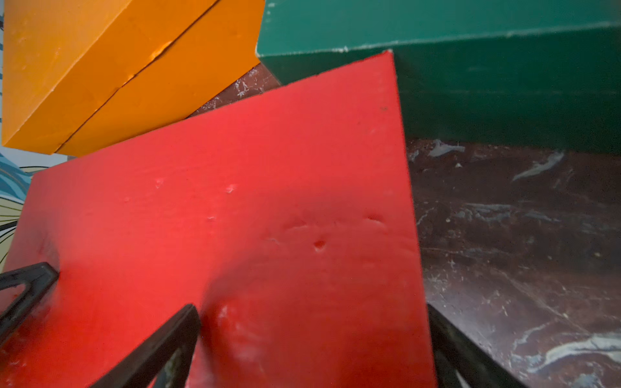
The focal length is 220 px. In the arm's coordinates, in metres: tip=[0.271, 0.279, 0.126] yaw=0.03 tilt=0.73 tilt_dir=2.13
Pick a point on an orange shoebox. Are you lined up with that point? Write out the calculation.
Orange shoebox: pixel (113, 68)
Spot straight below the gripper: (306, 315)
Error right in the image ~ -0.210 m
Error up in the image ~ 0.178 m
Image right, in the arm's axes = (cos(yaw), sin(yaw)) = (cos(0.03), sin(0.03)) = (1.000, 0.030)
Image up, in the arm's axes = (-sin(yaw), cos(yaw)) = (-0.030, 1.000)
Move = error right * image right + error up * image up = -0.210 * (1.000, 0.030) + 0.178 * (-0.030, 1.000) = (-0.215, 0.172) m
Goal = tip + move = (0.271, 0.279) + (-0.215, 0.172) = (0.056, 0.451) m
Length of the move = sqrt((-0.215)**2 + 0.172**2) = 0.275 m
Lined up (within 0.02 m)? 0.275 >= 0.02, so no
